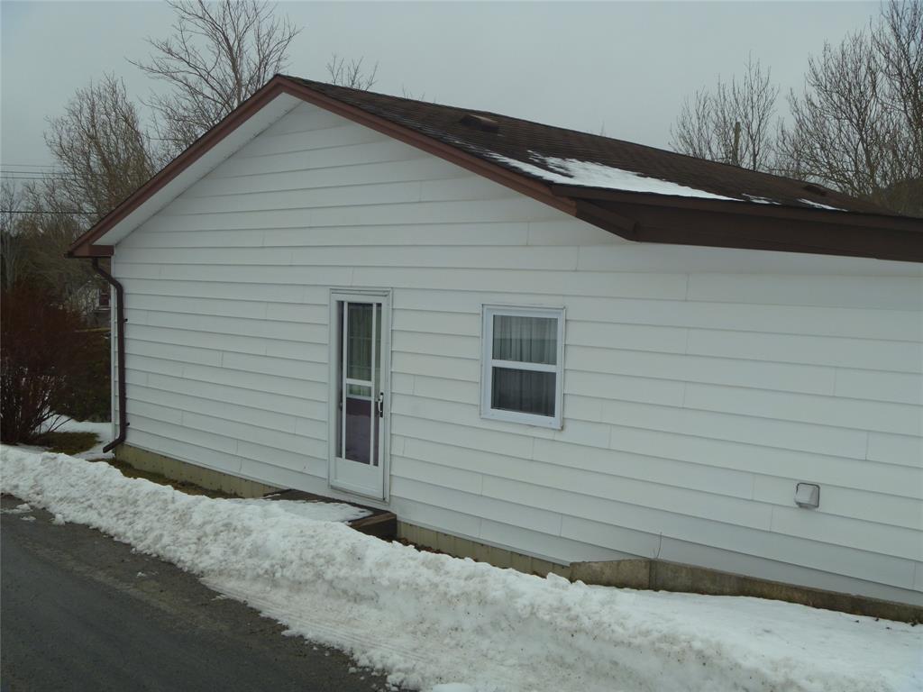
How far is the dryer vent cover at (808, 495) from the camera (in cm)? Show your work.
Opposite edges: (807, 482), (807, 509)
Actual size ≈ 18.3 cm
Size in the image = 509 − 482 = 27 px
Focal length ≈ 930 px
Depth = focal length × actual size / size in the image = 930 × 18.3 / 27 = 630.3 cm
